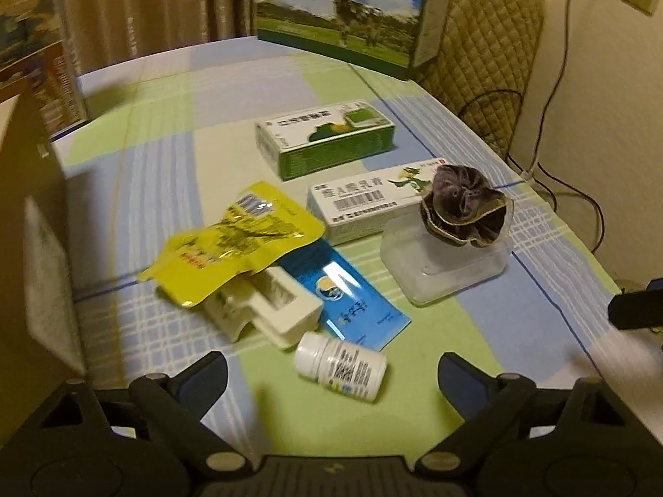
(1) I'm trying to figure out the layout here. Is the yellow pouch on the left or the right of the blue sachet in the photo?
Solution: Left.
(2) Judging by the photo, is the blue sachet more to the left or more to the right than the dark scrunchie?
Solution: Left.
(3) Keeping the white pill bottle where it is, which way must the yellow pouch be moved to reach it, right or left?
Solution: Right.
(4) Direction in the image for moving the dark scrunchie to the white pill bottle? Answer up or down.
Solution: Down.
